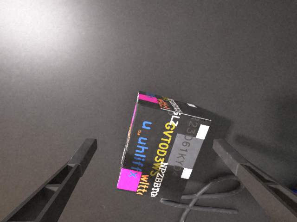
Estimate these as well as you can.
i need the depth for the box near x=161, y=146 about 11.8 cm
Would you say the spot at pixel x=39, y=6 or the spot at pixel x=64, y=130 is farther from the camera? the spot at pixel x=64, y=130
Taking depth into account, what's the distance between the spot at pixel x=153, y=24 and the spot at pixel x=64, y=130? about 12.6 cm
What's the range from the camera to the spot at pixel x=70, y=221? about 19.5 cm
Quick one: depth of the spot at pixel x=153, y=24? about 13.7 cm
